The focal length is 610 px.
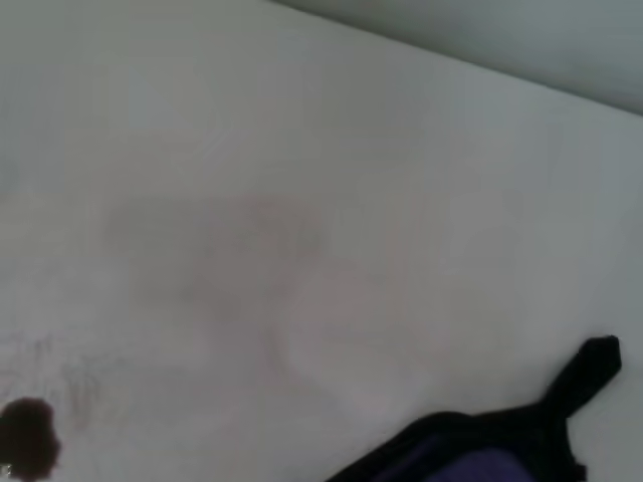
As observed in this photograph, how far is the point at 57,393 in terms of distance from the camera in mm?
295

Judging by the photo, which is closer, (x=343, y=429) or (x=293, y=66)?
(x=343, y=429)

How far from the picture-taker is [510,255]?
0.325 meters

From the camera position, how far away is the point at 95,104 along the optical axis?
37.8 centimetres

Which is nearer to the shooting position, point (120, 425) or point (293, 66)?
point (120, 425)

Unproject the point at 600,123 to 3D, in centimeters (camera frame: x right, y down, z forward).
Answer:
(16.7, -7.3, 37.7)

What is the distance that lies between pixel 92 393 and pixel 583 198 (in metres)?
0.280

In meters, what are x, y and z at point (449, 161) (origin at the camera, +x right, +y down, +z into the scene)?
(0.071, -0.048, 0.359)

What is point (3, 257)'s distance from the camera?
0.325m

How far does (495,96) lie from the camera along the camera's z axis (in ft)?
1.266

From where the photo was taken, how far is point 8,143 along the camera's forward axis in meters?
0.364

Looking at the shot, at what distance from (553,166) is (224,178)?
19.1cm

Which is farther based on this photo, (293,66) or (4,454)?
(293,66)

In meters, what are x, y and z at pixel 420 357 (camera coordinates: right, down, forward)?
(0.046, 0.057, 0.302)

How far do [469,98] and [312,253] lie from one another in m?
0.150

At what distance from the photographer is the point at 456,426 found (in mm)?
290

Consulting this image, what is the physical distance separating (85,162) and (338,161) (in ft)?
0.480

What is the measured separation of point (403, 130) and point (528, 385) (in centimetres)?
16.5

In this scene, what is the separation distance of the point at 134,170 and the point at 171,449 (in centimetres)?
16.0

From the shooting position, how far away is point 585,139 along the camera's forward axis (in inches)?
14.52

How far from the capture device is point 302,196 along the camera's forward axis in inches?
13.63
